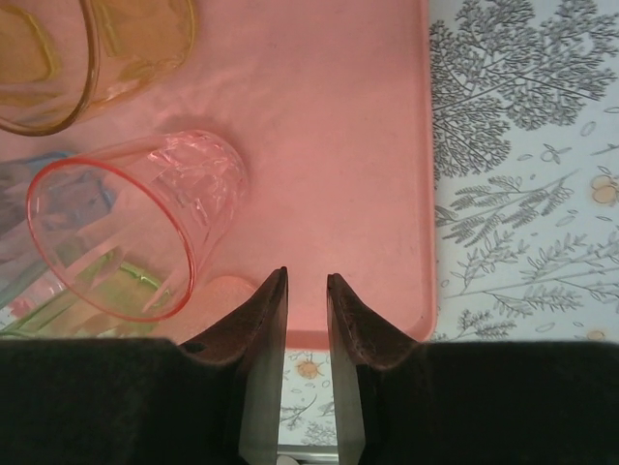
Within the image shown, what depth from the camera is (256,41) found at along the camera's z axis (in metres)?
0.197

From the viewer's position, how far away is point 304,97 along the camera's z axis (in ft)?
0.674

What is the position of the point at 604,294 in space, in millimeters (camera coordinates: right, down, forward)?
(172, 37, 221)

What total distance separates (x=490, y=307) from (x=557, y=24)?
161mm

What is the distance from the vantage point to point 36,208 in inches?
6.80

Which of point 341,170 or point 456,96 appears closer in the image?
point 456,96

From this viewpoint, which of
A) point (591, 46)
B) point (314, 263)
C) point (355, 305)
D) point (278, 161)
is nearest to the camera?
point (355, 305)

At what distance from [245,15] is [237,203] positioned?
0.338ft

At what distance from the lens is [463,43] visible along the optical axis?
0.587 ft

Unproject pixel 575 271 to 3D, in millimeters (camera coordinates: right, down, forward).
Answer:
(154, 24, 219)

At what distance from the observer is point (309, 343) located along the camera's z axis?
0.944 ft

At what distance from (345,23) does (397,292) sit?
0.162m

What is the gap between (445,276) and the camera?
24.1 centimetres

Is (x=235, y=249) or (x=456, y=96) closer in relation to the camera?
(x=456, y=96)

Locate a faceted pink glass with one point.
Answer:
(135, 223)

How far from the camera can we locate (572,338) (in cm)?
24.1

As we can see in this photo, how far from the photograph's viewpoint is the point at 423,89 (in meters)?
0.189
